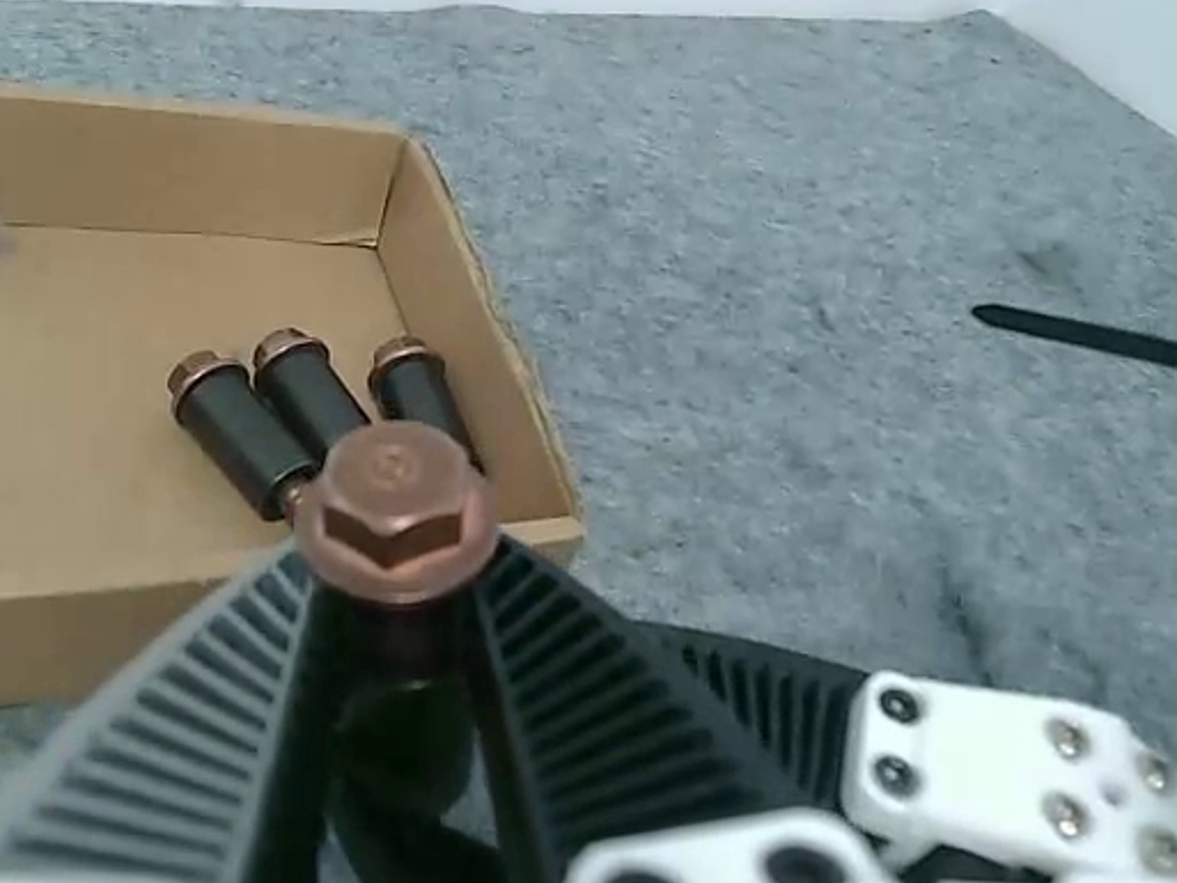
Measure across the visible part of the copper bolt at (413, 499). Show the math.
Actual span ≈ 2.2 cm
Endpoints: (336, 589), (460, 447)
Span in the image = sqrt((460 - 336)^2 + (589 - 447)^2) = 189 px
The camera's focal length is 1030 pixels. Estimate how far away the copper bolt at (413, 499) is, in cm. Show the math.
Depth = focal length * actual span / span in the image = 1030 * 2.2 / 189 = 12.0 cm
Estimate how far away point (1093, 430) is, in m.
0.39
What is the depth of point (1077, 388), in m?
0.41
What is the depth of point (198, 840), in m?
0.08
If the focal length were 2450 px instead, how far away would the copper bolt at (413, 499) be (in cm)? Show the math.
Depth = focal length * actual span / span in the image = 2450 * 2.2 / 189 = 28.5 cm
